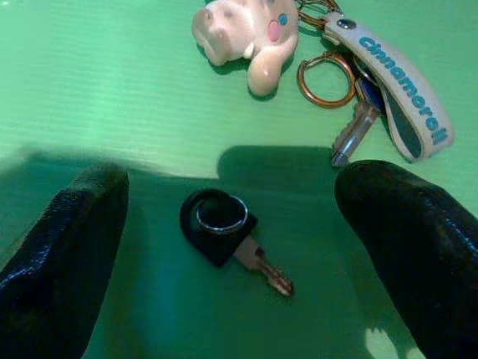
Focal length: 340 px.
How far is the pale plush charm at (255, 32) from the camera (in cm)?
12.1
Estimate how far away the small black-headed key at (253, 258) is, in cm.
10.4
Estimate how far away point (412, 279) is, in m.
0.071
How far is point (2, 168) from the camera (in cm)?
11.2
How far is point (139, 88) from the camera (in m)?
0.127
